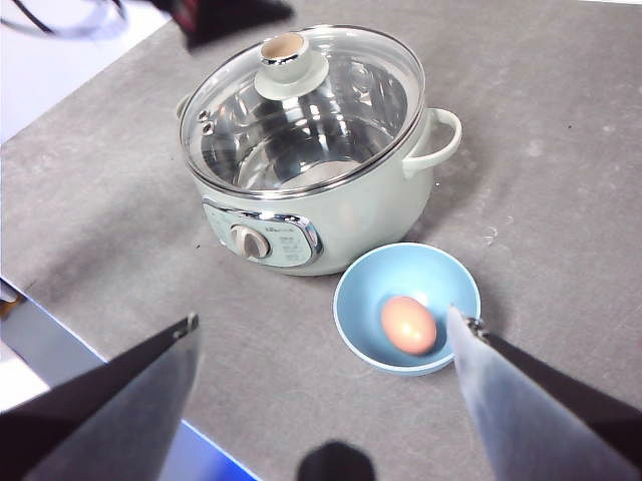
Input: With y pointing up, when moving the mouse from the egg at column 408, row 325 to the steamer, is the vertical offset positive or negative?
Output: positive
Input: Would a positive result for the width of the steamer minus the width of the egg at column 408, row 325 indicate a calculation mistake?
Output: no
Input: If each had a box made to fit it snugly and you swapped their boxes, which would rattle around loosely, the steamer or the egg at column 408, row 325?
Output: the egg
